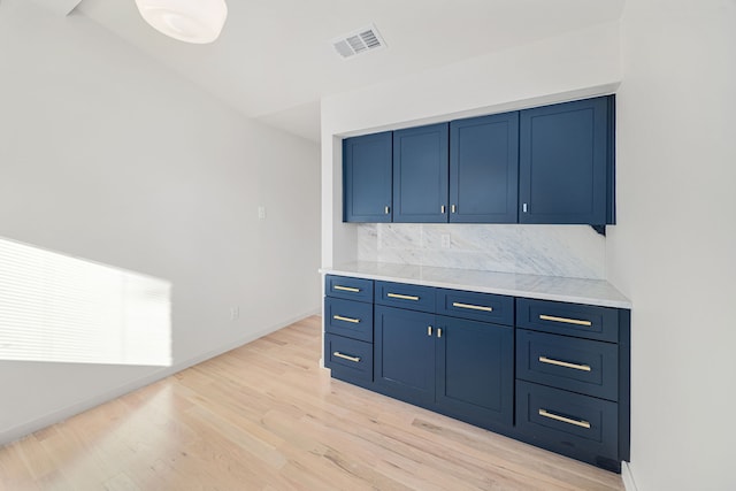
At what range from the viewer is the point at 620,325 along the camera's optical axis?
1.64 m

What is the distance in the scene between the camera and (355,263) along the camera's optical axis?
3.10 m

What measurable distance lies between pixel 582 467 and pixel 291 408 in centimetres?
189

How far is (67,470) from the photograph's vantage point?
5.68 feet

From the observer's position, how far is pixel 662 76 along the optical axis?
47.0 inches

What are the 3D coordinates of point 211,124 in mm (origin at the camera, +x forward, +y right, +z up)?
(3146, -1603, 1233)

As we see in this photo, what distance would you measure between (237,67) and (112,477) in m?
3.02

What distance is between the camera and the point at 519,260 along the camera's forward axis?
2479mm

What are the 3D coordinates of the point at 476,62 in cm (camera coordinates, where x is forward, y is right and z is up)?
(221, 78, 131)

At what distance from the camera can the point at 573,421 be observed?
177 centimetres

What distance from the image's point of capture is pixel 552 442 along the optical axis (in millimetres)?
1843

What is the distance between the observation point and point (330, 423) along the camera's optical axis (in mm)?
2160

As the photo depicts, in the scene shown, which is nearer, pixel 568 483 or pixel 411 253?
pixel 568 483

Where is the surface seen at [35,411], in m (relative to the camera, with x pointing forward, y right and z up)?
(2.05, -2.21, -1.10)

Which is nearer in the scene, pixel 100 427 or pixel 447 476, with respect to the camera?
pixel 447 476

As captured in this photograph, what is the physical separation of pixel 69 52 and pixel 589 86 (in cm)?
352

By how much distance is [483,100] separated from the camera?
2.17 m

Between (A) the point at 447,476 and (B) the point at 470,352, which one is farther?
(B) the point at 470,352

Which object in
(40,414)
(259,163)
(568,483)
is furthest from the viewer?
(259,163)

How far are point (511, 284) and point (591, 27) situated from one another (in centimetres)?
163

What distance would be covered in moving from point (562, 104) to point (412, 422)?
2.39 metres

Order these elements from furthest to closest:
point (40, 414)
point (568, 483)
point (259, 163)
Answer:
1. point (259, 163)
2. point (40, 414)
3. point (568, 483)

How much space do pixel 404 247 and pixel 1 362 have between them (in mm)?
2940
